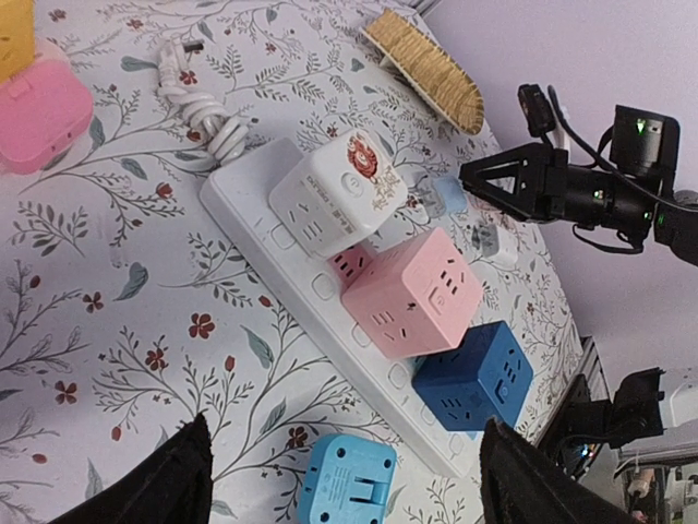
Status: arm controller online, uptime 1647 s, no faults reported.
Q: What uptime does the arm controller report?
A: 1647 s
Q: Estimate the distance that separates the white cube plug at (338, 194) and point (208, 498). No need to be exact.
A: 15 cm
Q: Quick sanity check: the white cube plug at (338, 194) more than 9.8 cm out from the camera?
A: yep
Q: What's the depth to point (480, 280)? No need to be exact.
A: 40 cm
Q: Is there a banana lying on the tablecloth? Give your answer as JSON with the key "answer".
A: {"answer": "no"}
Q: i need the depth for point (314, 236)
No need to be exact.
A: 22 cm
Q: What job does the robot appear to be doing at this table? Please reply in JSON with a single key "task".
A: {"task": "handling cube-shaped plugs on a white power strip"}
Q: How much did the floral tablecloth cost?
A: The photo can't show what the tablecloth cost.
